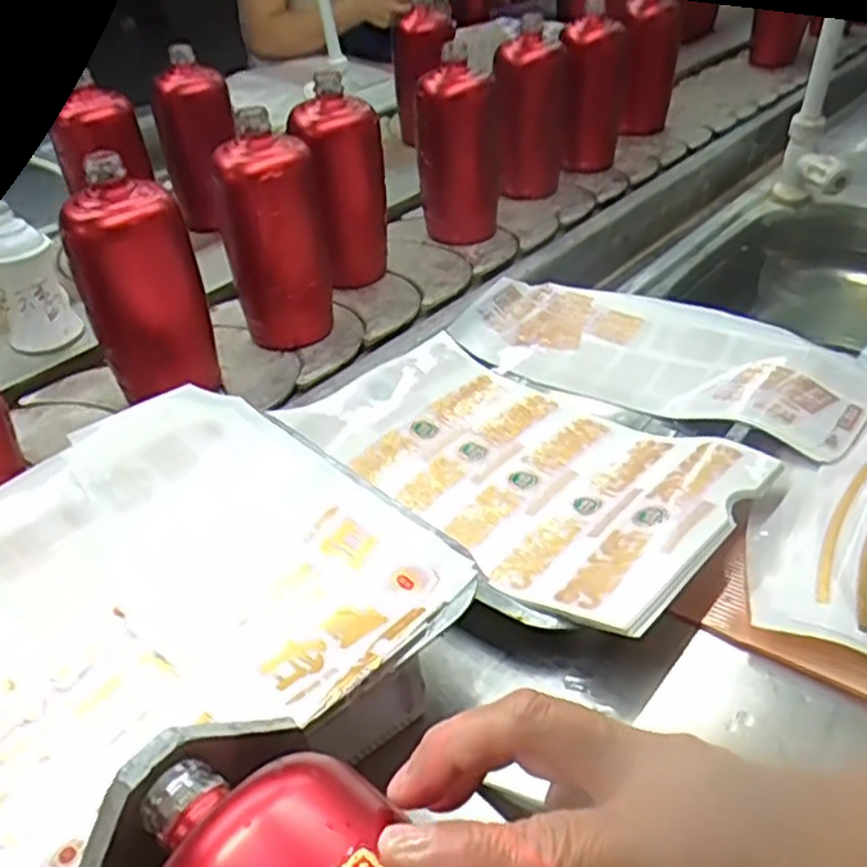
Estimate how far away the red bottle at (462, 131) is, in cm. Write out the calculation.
Opposite edges: (455, 40), (460, 246)
Actual size: about 21.8 cm
Size in the image = sqrt((460 - 455)^2 + (246 - 40)^2) = 206 px
Focal length: about 780 px
Distance = focal length * actual size / size in the image = 780 * 21.8 / 206 = 82.5 cm
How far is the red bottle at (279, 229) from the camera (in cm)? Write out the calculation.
Opposite edges: (252, 106), (290, 350)
Actual size: about 20.7 cm
Size in the image = sqrt((290 - 252)^2 + (350 - 106)^2) = 247 px
Distance = focal length * actual size / size in the image = 780 * 20.7 / 247 = 65.4 cm
